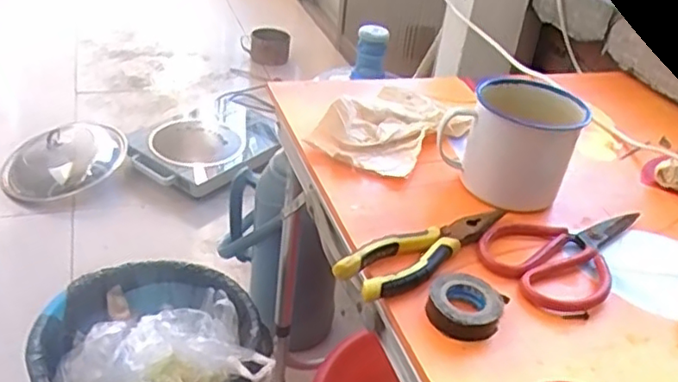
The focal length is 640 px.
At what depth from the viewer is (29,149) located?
1476 mm

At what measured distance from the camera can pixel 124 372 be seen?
780mm

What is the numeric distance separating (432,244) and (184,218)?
97.6 cm

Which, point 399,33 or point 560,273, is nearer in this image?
point 560,273

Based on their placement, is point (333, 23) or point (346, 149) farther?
point (333, 23)

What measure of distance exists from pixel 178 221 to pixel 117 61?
679mm

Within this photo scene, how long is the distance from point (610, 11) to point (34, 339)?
887 millimetres

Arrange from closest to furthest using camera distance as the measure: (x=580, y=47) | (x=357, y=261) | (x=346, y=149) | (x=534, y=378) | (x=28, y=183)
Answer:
1. (x=534, y=378)
2. (x=357, y=261)
3. (x=346, y=149)
4. (x=580, y=47)
5. (x=28, y=183)

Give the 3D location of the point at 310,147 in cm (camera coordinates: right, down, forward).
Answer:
(-2.8, -4.4, 64.5)

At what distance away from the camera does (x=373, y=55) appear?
1098 millimetres

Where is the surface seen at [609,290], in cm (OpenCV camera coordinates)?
(21.9, 8.1, 51.7)

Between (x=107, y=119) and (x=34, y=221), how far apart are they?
1.395 ft

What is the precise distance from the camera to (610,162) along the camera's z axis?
0.713m

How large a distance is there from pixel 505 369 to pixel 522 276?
9.7cm

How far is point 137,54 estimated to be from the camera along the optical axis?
1.881 metres

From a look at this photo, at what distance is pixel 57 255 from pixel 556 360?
1.191 m

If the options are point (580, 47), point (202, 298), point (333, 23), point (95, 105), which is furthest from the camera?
point (333, 23)

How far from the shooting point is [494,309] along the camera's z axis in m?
0.465

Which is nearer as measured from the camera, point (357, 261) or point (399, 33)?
point (357, 261)

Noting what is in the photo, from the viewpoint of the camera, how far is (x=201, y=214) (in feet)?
4.660

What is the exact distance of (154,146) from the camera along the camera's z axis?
4.807ft

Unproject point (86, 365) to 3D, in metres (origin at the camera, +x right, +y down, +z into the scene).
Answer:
(-0.314, 0.217, 0.795)

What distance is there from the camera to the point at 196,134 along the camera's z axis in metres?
1.516
